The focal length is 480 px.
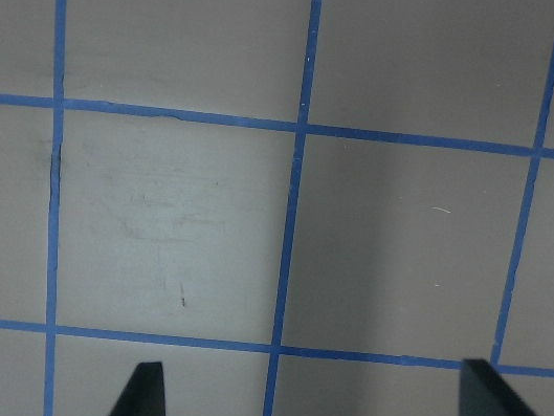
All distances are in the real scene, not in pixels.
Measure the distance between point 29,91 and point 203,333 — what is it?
30.3 cm

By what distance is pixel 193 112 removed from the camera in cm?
47.7

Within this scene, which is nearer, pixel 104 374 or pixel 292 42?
pixel 292 42

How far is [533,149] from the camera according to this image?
49.3cm

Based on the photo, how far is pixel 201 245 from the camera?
50.4 centimetres

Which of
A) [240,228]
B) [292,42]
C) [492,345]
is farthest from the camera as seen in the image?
[492,345]

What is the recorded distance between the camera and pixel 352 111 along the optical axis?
1.578 feet

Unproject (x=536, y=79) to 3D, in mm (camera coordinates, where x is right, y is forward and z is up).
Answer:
(258, 480, 128)

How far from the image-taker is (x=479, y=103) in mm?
483

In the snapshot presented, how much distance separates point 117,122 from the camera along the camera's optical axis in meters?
0.477

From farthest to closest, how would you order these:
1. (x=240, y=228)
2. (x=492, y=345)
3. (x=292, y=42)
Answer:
1. (x=492, y=345)
2. (x=240, y=228)
3. (x=292, y=42)

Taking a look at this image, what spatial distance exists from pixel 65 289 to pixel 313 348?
271 mm

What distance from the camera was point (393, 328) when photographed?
20.78 inches

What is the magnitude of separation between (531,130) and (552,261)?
0.467ft

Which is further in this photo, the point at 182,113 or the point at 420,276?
the point at 420,276

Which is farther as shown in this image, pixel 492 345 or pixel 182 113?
pixel 492 345

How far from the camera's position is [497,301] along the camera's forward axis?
52.5 centimetres

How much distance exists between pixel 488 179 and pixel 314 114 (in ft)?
0.627

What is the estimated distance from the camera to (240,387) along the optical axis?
53.7cm

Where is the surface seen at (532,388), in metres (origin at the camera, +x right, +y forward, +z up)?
(0.285, 0.547, -0.201)

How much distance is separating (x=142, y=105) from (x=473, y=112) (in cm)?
33.0

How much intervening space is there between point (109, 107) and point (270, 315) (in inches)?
10.67

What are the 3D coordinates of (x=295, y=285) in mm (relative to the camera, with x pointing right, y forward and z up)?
(20, 515, -82)
